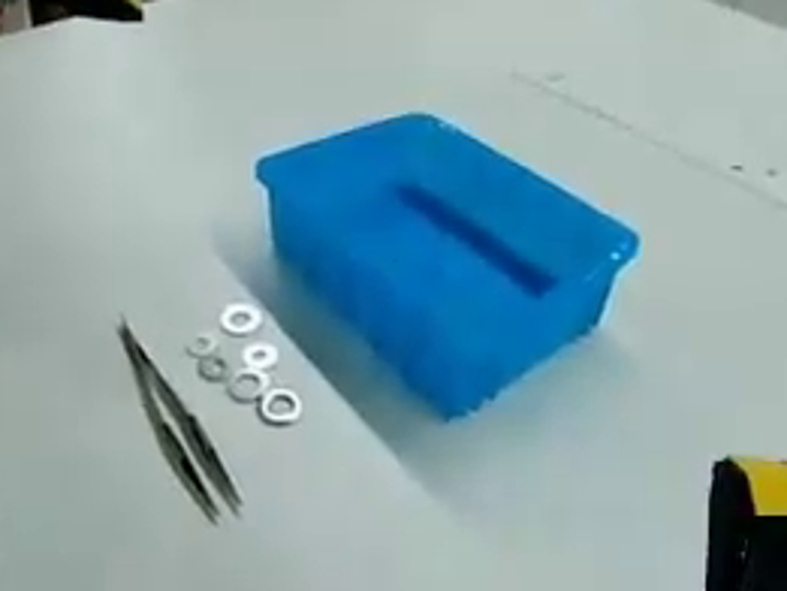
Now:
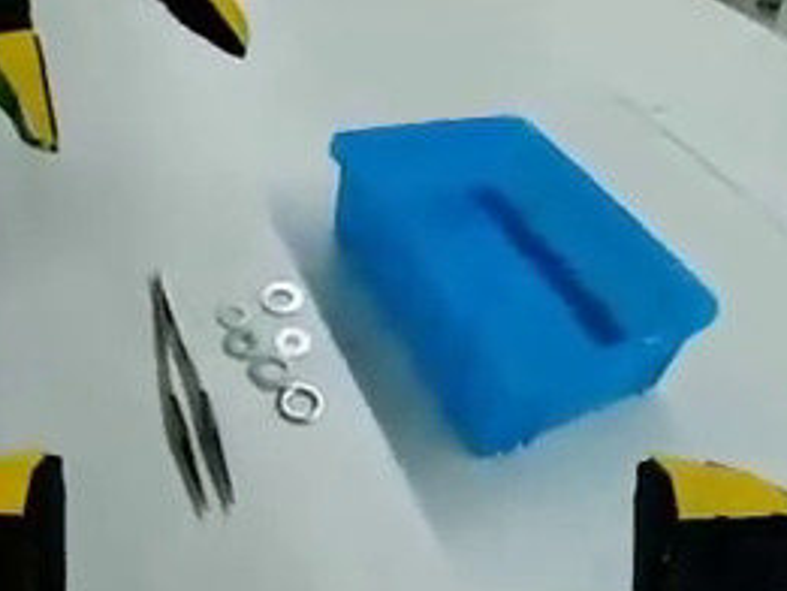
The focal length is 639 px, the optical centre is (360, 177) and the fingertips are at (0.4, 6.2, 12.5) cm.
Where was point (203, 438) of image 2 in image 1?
[201, 456]
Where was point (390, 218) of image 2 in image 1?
[322, 227]
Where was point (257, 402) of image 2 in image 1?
[241, 415]
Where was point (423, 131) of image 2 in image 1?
[338, 142]
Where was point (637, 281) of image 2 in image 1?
[563, 236]
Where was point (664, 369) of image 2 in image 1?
[603, 306]
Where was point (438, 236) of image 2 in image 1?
[370, 235]
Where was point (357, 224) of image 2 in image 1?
[293, 238]
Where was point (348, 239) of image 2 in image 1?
[288, 254]
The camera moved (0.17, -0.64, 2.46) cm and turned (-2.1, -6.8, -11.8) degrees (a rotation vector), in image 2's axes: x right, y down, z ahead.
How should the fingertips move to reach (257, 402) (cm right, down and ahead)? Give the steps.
Same point in image 1: (241, 415)
Lens distortion: large, but it mostly cancels out here
Corrected for the turn = (241, 415) rotated by (2.1, 6.8, 11.8) degrees = (276, 364)
Parallax in y = 364 - 402 = -38 px
Pixels from centre = 364 - 177 = 187 px
Depth = (focal length * move down - pixels from centre * move ahead) / parallax = (639 * (-0.64) - 187 * 2.46) / (-38) = (-408.96 - 460.02) / (-38) = -868.98 / (-38) = 22.9 cm
Right of the camera ≈ -3.9 cm
Down from the camera ≈ 8.5 cm
From the fingertips = (right, down, depth) - fingertips = (-3.9, 8.5, 22.9) - (0.4, 6.2, 12.5) = (-4.3, 2.3, 10.4) cm
Between the fingers? no
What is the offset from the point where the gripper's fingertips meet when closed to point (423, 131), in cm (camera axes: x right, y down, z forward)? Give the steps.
Same point in image 1: (338, 142)
Lens distortion: small
Corrected for the turn = (338, 142) rotated by (2.1, 6.8, 11.8) degrees = (424, 122)
Parallax in y = 122 - 131 = -9 px, too small to triangulate
Depth by eye ≈ 33.4 cm
Right of the camera = (x - centre x) * depth / focal length = (423 - 360) * 33.4 / 639 = 3.3 cm
Down from the camera = (y - centre y) * depth / focal length = (131 - 177) * 33.4 / 639 = -2.4 cm
From the fingertips = (right, down, depth) - fingertips = (3.3, -2.4, 33.4) - (0.4, 6.2, 12.5) = (2.9, -8.6, 20.9) cm
Between the fingers? no
